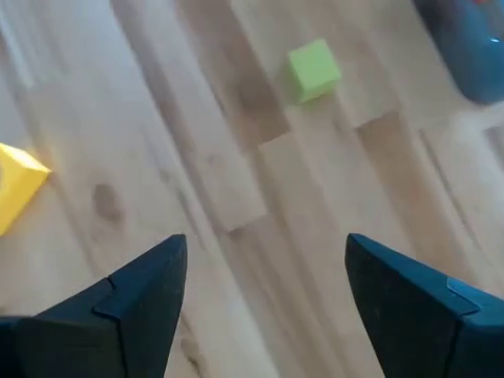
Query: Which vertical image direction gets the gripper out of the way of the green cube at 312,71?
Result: Down.
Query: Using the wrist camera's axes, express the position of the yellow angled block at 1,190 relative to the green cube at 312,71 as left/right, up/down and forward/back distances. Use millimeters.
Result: Left by 213 mm, down by 84 mm and back by 13 mm.
